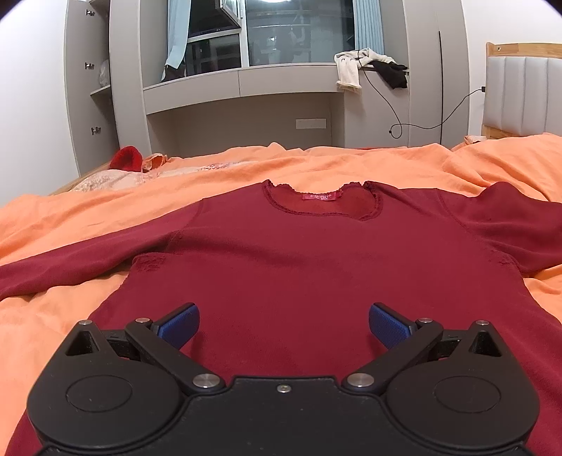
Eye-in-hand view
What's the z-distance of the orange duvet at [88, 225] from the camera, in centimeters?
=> 35.3
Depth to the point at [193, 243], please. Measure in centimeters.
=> 27.2
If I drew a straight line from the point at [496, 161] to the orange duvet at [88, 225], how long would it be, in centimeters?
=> 82.5
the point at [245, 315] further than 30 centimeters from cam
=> Nope.
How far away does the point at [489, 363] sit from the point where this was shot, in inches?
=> 2.1
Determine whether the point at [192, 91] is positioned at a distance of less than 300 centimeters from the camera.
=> Yep.
